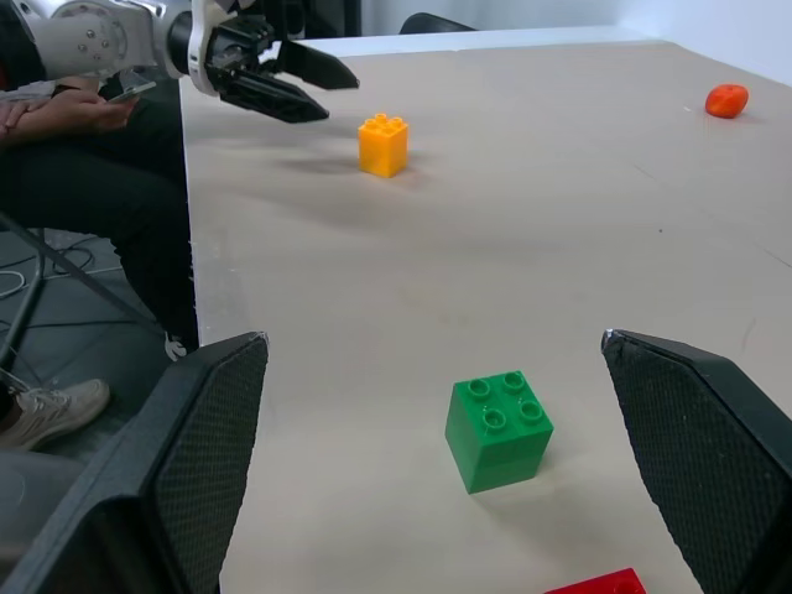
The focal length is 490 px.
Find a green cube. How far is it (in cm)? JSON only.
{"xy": [499, 427], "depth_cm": 18.0}
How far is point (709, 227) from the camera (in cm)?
34.8
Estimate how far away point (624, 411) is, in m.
0.09
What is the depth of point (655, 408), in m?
0.08
